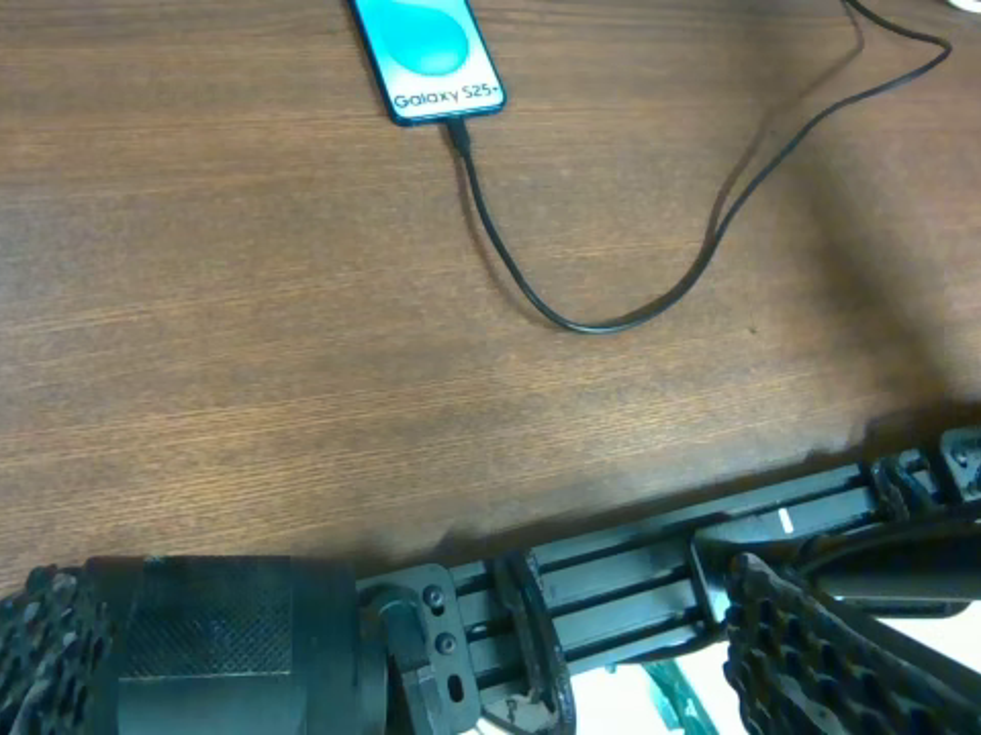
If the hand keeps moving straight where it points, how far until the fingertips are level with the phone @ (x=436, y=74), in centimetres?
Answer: 37.0 centimetres
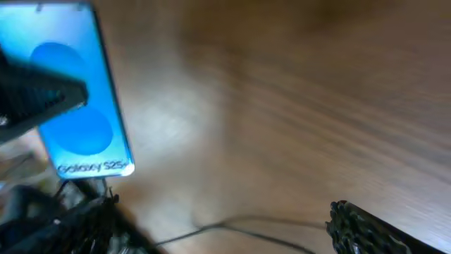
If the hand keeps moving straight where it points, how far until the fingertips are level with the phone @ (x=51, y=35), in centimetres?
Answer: 11.4 centimetres
